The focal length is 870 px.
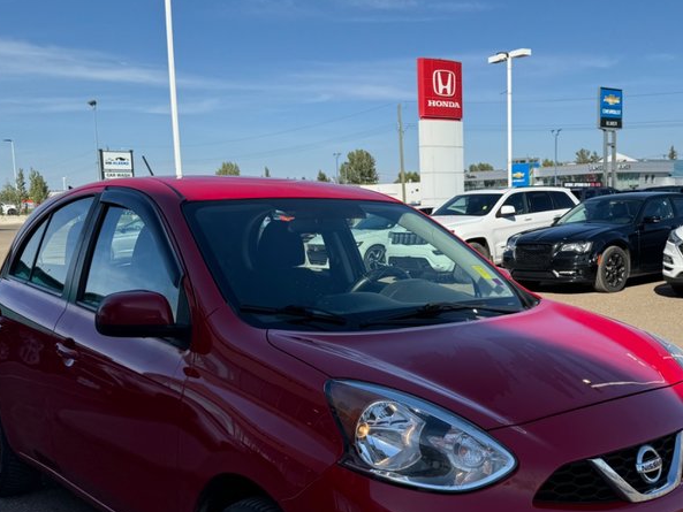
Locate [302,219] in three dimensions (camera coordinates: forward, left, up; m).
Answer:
(3.64, 0.16, 0.15)

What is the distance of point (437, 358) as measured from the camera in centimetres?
270

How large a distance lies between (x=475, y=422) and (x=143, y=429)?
1.34 m

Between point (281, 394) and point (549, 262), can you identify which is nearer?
point (281, 394)

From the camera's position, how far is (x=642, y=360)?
2948 millimetres

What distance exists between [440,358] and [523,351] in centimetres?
31

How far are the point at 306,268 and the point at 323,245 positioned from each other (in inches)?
9.3

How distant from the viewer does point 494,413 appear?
7.89 ft

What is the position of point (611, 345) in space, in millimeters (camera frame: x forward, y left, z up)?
(3044, -964, -320)

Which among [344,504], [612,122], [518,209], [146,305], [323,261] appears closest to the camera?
[344,504]

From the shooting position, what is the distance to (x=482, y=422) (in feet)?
7.75

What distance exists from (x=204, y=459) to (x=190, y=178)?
5.13 ft

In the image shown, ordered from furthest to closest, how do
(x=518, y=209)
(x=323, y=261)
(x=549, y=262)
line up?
(x=518, y=209) > (x=549, y=262) > (x=323, y=261)

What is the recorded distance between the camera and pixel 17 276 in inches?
187

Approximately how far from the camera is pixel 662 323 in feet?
33.4

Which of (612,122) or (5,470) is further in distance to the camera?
(612,122)

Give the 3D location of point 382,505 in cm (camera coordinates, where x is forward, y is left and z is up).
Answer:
(223, -11, -65)

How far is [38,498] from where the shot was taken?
480 centimetres

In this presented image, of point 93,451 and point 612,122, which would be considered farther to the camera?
point 612,122

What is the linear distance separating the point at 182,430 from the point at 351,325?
2.20ft

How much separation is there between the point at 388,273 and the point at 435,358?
0.97m

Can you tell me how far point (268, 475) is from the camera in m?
2.50

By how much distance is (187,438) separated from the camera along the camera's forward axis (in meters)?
2.89
